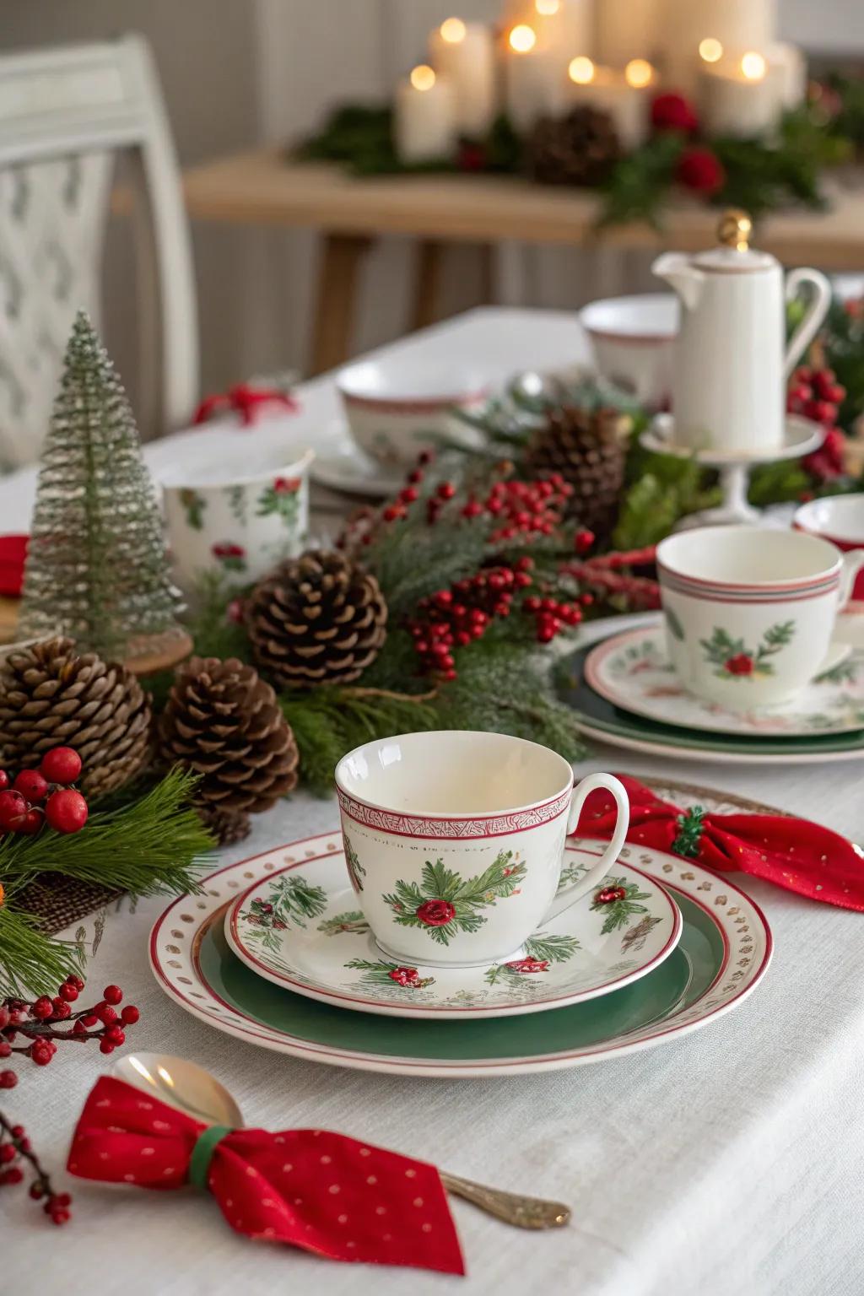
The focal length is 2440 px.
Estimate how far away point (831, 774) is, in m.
1.124
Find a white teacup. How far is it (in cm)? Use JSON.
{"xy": [462, 841], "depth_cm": 89.6}
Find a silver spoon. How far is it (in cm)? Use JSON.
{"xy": [227, 1111], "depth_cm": 84.2}
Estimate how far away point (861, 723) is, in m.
1.133
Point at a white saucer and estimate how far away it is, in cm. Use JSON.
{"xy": [362, 979], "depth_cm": 91.4}
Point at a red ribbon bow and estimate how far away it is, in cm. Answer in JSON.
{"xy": [273, 1181], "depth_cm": 80.3}
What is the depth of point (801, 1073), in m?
0.879
